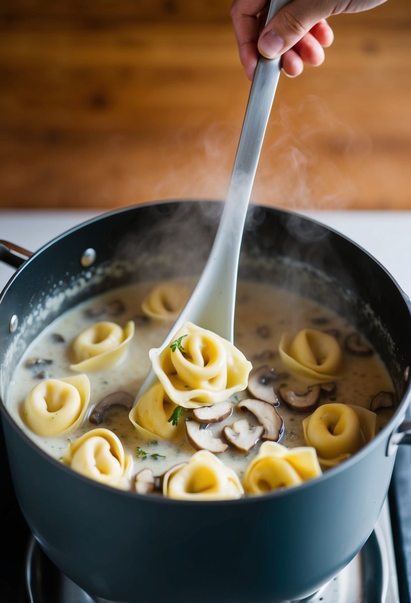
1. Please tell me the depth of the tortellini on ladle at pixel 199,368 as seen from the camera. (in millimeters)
about 523 millimeters
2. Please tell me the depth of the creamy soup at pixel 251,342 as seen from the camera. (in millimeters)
about 590 millimeters
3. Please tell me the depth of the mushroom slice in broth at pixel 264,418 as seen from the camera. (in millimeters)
about 524 millimeters
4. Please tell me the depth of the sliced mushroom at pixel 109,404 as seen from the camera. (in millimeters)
about 536 millimeters
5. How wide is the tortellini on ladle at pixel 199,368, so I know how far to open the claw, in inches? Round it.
about 2 inches
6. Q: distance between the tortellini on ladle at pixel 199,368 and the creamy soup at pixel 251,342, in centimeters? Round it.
about 7 centimeters
